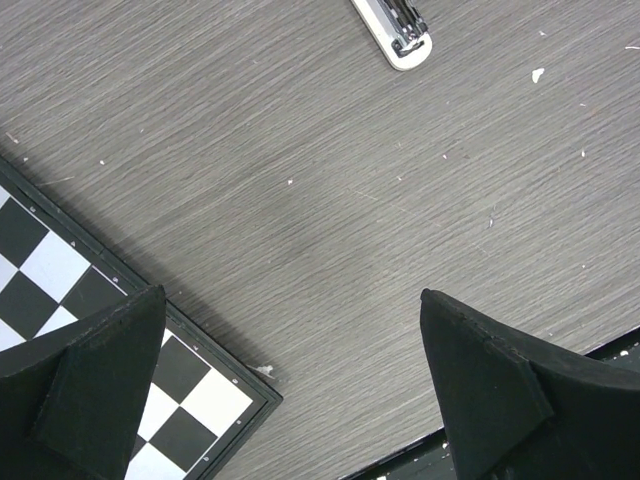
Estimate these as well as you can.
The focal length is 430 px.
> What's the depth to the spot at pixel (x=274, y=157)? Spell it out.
thirty centimetres
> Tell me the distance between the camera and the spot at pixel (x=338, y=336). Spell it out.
thirty-one centimetres
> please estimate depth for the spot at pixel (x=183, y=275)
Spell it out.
thirty centimetres
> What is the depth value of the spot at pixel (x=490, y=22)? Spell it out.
thirty centimetres
